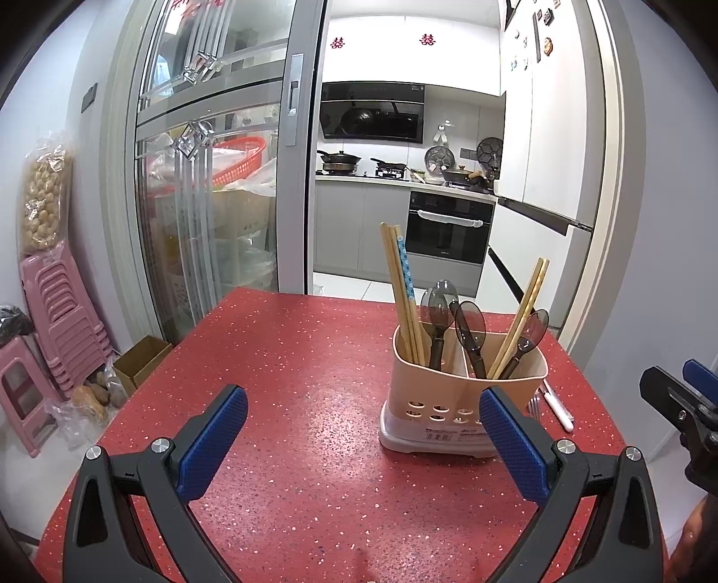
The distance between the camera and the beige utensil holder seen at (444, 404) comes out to 0.239 meters.
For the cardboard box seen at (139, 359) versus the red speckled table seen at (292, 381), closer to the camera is the red speckled table.
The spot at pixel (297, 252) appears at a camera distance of 0.600 meters.
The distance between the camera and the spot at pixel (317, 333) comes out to 0.495 meters.
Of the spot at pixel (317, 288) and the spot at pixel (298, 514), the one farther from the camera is the spot at pixel (317, 288).
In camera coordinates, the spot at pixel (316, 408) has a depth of 0.338 meters.
